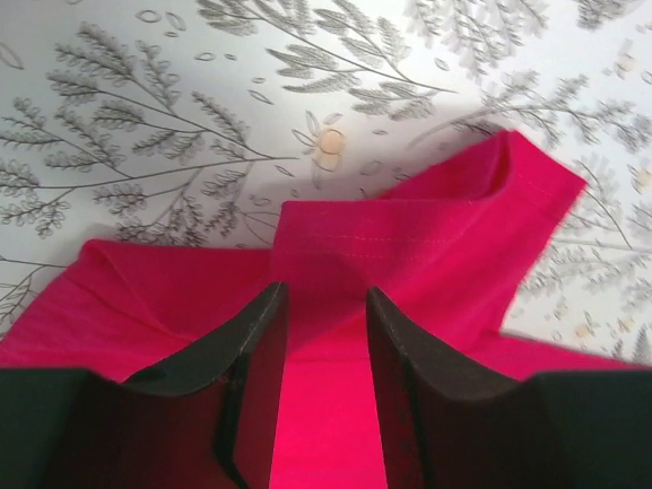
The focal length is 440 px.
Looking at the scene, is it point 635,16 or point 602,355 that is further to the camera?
point 602,355

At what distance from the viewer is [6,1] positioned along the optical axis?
5.41 inches

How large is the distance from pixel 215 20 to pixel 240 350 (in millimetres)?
120

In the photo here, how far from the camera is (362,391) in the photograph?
242mm

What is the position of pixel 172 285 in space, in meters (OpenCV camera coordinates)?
(-0.063, 0.017, 0.183)

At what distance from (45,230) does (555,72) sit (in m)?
0.22

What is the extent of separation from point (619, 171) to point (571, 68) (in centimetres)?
6.5

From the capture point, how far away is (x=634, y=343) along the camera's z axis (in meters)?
0.29

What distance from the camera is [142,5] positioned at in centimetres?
14.6

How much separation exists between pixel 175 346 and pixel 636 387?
0.608ft

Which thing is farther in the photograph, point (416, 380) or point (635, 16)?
point (635, 16)

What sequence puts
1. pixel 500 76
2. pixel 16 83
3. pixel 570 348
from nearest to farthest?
1. pixel 16 83
2. pixel 500 76
3. pixel 570 348

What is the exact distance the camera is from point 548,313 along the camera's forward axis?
0.26 meters

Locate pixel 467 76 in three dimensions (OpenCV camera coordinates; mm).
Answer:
(58, -70, 182)

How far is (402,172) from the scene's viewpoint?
0.637 ft

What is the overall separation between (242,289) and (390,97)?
0.332 feet

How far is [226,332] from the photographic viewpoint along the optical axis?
3.84 inches

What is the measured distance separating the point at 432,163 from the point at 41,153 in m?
0.15

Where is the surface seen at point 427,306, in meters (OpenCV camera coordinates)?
(0.050, 0.031, 0.218)

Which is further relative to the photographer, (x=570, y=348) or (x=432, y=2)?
(x=570, y=348)

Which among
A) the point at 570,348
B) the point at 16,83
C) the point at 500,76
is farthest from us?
the point at 570,348

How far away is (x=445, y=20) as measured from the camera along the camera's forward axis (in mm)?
170

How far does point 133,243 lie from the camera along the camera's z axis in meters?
0.18
